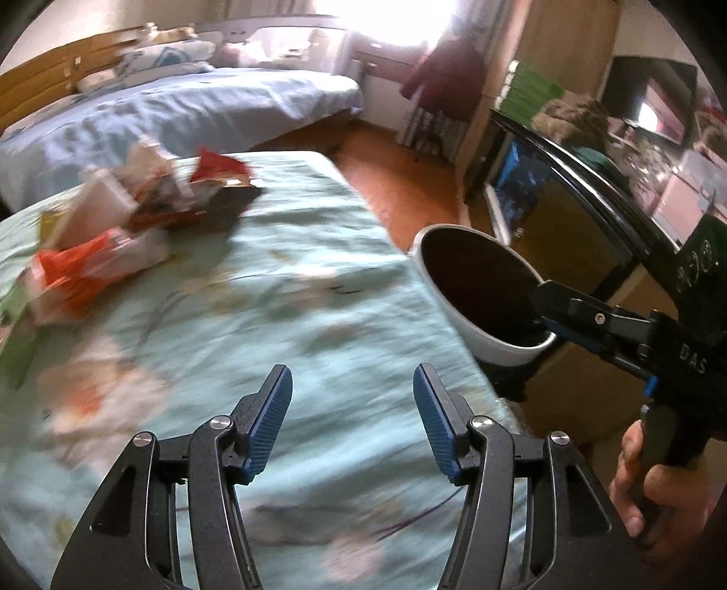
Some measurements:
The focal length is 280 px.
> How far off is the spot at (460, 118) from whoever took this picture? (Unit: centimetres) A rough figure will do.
172 cm
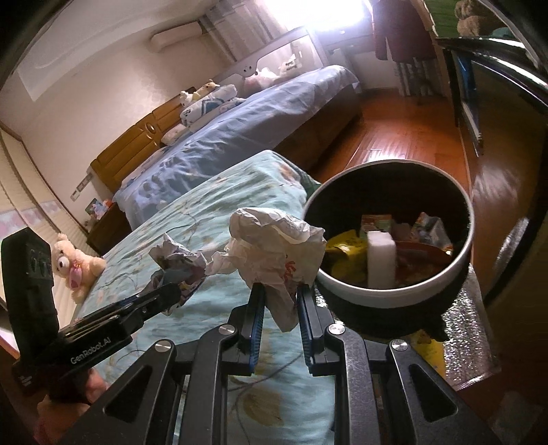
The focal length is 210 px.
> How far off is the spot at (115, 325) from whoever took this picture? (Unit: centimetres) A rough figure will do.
9 cm
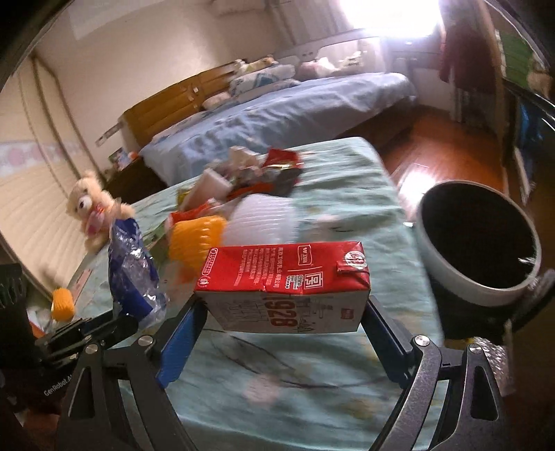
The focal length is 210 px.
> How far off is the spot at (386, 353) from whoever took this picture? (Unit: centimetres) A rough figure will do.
7 cm
